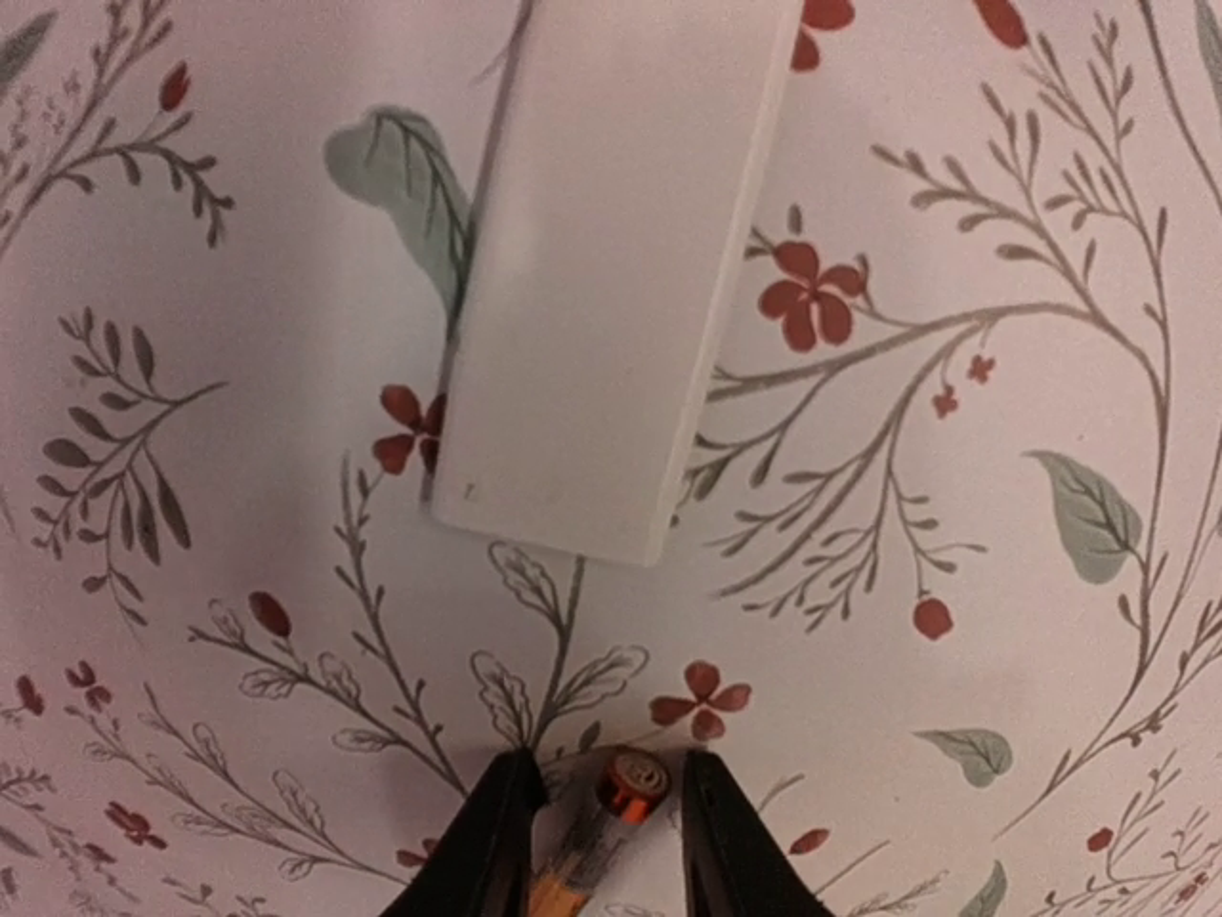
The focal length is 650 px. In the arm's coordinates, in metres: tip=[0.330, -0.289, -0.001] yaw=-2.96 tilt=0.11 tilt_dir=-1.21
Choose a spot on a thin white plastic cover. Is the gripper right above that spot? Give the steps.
Thin white plastic cover: at (642, 106)
Spot straight below the gripper: (607, 786)
Error right in the image ≈ 0.004 m
Error up in the image ≈ 0.095 m
Image right, in the arm's axes = (cos(yaw), sin(yaw)) = (cos(-2.96), sin(-2.96)) = (-0.984, -0.181)
Image up, in the arm's axes = (-sin(yaw), cos(yaw)) = (0.181, -0.984)
Move = error right × image right + error up × image up = 0.004 × (-0.984, -0.181) + 0.095 × (0.181, -0.984) = (0.013, -0.094) m
Target = tip + move = (0.330, -0.289) + (0.013, -0.094) = (0.343, -0.383) m
Distance to move = √(0.013² + (-0.094)²) = 0.095 m
Lined up (within 0.02 m)? 0.095 ≥ 0.02, so no
